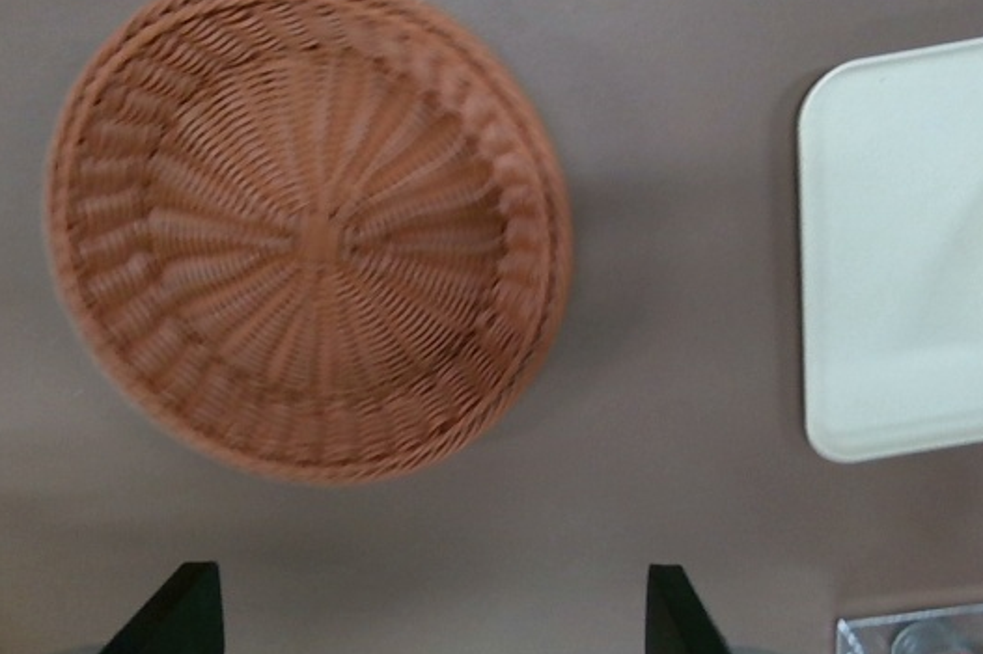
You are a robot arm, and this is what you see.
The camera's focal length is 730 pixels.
distance camera the round reddish-brown wicker basket located at 308,213
Give it in cm. Answer in JSON.
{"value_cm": 43.9}
Ignore everything else; how wide is the round reddish-brown wicker basket located at 308,213 in cm? Answer in JSON.
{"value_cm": 28.8}
